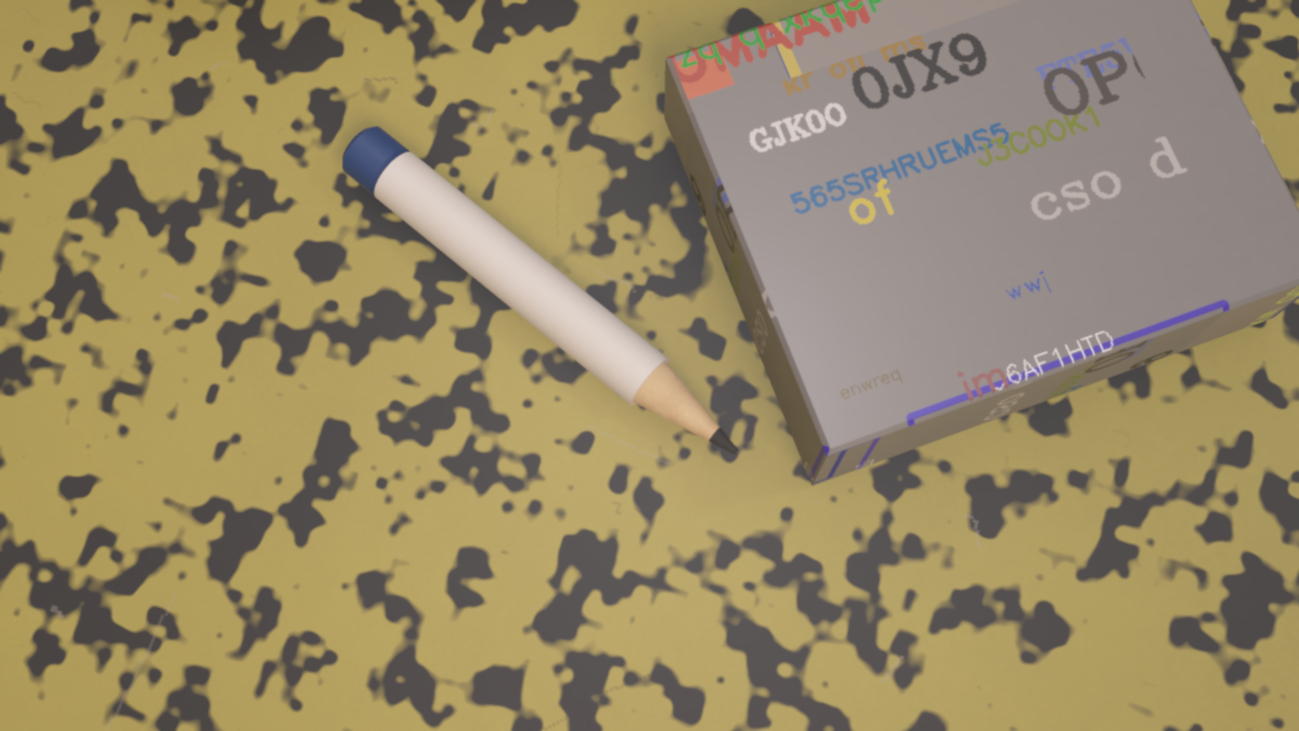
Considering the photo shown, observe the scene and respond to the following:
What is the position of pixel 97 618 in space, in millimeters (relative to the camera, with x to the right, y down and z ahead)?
(-94, 43, 263)

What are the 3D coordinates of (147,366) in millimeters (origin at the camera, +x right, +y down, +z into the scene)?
(-89, 0, 275)

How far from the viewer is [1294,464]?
26.9cm

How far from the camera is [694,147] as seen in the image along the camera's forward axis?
0.27 metres

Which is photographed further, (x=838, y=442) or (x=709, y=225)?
(x=709, y=225)

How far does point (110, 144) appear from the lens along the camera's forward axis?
0.939 feet

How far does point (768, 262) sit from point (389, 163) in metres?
0.07

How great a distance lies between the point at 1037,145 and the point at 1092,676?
90 millimetres

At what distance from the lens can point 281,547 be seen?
266 mm

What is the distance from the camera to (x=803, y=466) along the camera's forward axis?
0.27 meters

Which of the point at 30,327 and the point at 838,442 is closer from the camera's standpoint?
the point at 838,442

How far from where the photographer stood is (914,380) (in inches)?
9.71

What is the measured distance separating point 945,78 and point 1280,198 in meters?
0.06

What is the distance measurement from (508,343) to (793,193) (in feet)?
0.19

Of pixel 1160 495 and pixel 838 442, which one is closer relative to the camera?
pixel 838 442

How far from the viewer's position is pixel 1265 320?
0.903ft

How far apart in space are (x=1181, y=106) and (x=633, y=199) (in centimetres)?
9.6

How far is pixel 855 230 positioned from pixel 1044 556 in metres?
0.07

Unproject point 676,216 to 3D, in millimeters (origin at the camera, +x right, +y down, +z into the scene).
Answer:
(5, -27, 282)

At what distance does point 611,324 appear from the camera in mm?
267

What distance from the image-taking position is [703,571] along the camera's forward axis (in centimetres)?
26.5
